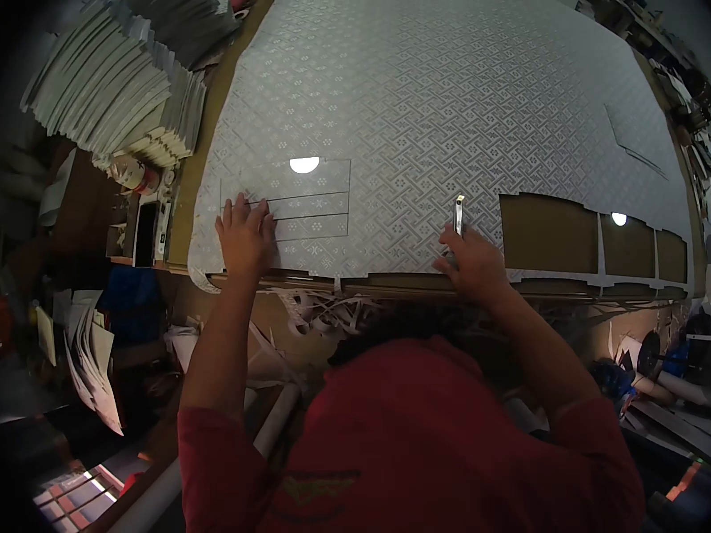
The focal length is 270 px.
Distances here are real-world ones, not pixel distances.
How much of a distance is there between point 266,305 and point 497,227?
127.5 centimetres

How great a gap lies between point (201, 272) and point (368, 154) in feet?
1.323

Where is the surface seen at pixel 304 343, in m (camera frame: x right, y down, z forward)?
(-0.262, 0.392, 1.333)

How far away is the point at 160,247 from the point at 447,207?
24.89 inches

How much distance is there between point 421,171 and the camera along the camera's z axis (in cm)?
46.3

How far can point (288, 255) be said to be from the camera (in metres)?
0.476

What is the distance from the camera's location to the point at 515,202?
1.453 feet

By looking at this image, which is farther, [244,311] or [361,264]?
[361,264]

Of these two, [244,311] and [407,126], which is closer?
[244,311]

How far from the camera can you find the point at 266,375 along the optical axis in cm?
138.6

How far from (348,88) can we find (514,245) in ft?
1.522

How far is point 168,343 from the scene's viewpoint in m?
1.377

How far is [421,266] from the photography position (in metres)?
0.453

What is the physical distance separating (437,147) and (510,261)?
0.829ft

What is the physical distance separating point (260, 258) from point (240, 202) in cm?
12.4

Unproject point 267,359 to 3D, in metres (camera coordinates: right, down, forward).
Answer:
(-0.491, 0.508, 1.386)

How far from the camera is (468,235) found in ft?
1.286

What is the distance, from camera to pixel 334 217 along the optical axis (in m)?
0.478

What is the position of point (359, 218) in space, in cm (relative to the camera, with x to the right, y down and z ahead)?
(0.7, -8.5, 47.2)

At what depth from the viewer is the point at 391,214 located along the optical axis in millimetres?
466

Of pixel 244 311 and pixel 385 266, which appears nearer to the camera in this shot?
pixel 244 311
